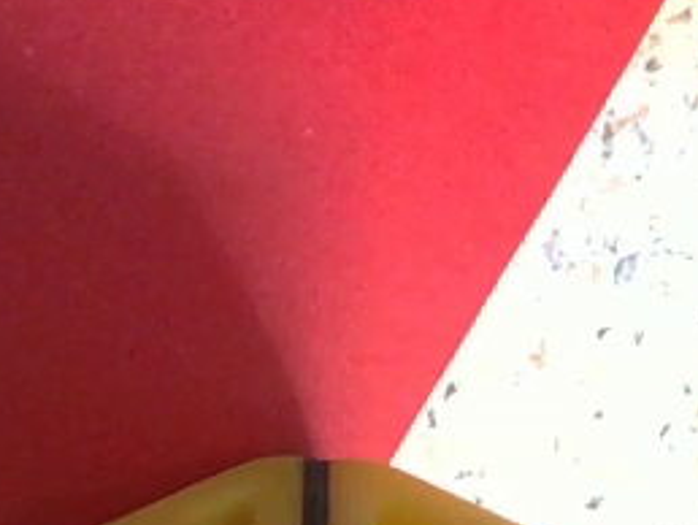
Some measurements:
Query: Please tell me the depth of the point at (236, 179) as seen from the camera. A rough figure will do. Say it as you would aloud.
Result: Three inches
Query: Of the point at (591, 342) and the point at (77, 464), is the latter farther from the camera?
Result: No
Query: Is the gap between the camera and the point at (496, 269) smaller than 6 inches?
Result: Yes
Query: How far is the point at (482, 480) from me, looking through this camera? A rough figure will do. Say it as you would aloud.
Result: Four inches
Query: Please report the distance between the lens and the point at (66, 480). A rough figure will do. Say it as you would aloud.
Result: Three inches
